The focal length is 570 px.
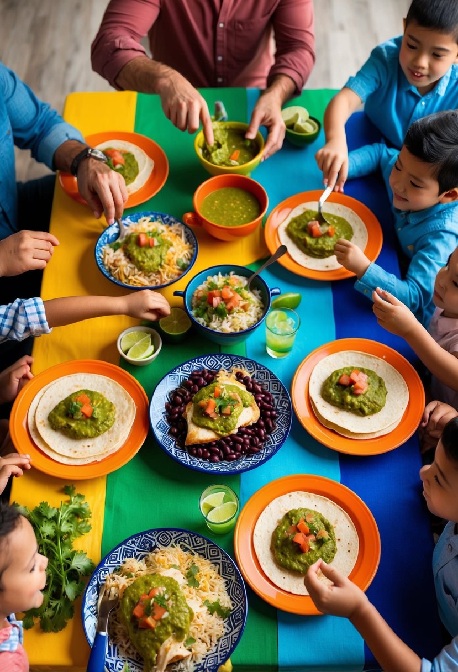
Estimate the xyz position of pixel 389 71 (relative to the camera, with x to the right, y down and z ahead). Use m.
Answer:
(0.88, -1.44, 3.11)

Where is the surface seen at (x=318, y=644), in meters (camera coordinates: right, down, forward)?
(0.30, 1.04, 1.92)

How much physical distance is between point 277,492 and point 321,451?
267 millimetres

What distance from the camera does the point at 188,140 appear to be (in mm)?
3262

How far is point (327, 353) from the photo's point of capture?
8.37 ft

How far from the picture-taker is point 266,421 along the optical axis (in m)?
2.29

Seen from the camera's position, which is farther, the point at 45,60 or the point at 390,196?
the point at 45,60

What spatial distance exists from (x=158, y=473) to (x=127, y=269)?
38.6 inches

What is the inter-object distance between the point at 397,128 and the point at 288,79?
27.7 inches

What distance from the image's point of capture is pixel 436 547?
2.12 m

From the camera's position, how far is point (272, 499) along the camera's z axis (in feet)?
7.12

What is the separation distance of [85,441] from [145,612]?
2.33ft

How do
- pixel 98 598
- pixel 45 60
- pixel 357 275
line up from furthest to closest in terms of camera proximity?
1. pixel 45 60
2. pixel 357 275
3. pixel 98 598

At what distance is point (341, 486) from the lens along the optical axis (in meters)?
2.17

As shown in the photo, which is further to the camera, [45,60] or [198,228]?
[45,60]

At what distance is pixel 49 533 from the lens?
204 centimetres

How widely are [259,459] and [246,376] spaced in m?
0.37

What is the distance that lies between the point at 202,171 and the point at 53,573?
2.13 meters

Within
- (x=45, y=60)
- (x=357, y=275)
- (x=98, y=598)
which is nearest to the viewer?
(x=98, y=598)

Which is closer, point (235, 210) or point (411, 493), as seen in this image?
point (411, 493)

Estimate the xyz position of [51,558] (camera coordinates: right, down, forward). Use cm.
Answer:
(-63, 79, 201)

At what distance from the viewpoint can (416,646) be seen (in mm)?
1926

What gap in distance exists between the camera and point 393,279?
2.63 metres
